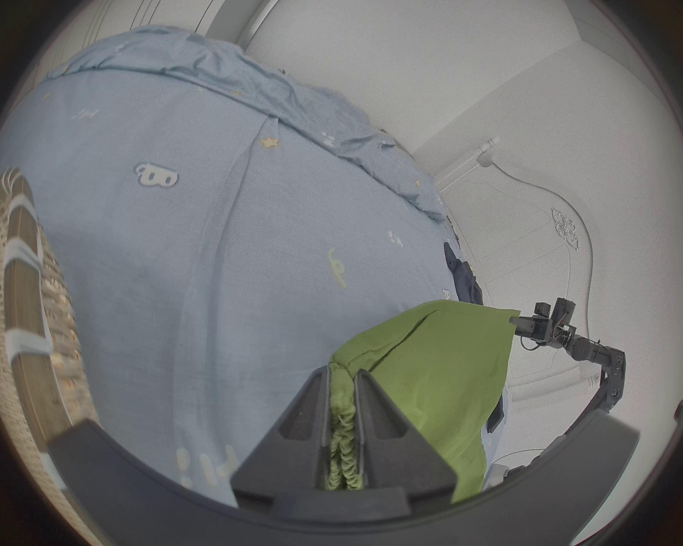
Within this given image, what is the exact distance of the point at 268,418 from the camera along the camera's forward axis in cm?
11.2

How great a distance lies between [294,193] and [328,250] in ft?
0.309

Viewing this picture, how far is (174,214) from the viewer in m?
0.127

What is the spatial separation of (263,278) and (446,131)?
1.820 meters

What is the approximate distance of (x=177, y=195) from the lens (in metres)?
0.133

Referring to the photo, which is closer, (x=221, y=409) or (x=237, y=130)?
(x=221, y=409)

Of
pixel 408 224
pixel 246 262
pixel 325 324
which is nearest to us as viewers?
pixel 246 262

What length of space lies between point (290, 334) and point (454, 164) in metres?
1.456

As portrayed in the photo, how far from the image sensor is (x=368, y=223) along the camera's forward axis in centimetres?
33.6

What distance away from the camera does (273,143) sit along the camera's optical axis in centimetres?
25.9

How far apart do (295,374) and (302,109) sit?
0.496m

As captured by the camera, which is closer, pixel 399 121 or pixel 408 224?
pixel 408 224

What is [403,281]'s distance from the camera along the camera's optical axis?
0.328 metres

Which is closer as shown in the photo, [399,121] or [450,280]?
[450,280]

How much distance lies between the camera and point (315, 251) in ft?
0.724

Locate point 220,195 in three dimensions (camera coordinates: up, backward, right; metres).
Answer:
(0.082, -0.164, -0.127)

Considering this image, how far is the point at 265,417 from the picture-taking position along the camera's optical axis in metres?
0.112

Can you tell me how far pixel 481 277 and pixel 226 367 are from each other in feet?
3.584

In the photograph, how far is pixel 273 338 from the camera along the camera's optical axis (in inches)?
5.75

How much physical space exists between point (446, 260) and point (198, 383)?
68.7cm

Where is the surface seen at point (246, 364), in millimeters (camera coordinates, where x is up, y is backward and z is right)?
(-70, -123, -73)

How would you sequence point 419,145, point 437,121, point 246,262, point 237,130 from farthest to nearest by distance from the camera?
point 419,145
point 437,121
point 237,130
point 246,262

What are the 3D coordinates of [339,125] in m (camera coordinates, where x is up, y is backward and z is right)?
(0.368, -0.382, -0.005)
